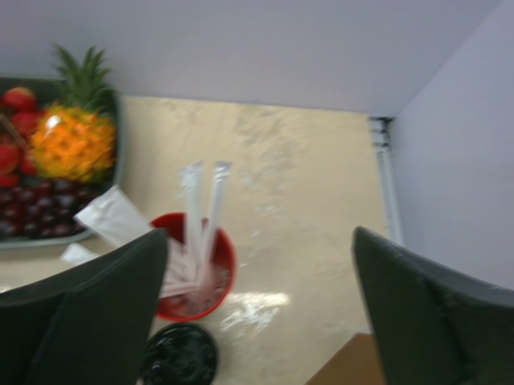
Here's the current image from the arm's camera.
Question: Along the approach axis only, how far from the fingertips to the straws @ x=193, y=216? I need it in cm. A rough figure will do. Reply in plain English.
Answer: The straws @ x=193, y=216 is 10 cm ahead.

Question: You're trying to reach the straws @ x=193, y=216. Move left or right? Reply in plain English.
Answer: Left for the straws @ x=193, y=216.

